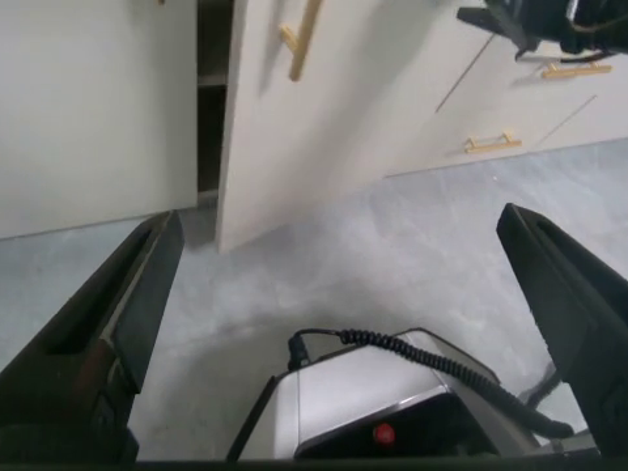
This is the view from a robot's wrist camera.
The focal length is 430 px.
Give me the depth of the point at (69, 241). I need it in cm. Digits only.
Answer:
74.7
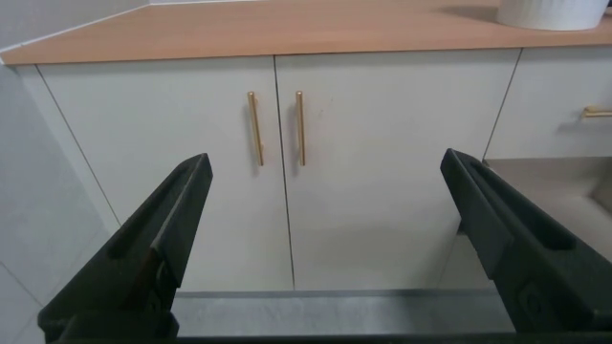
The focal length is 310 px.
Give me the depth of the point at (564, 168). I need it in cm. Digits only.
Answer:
65.0
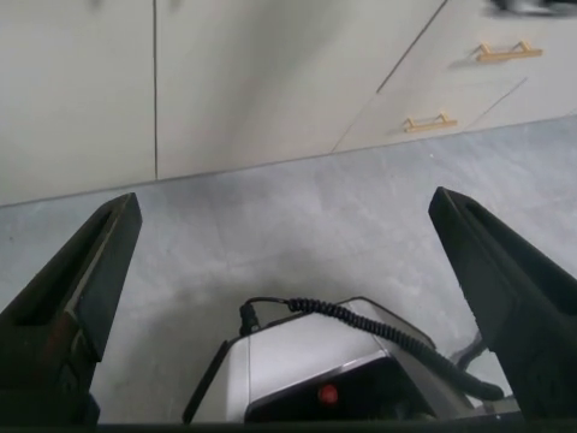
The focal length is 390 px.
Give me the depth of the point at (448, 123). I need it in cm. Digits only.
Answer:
90.5
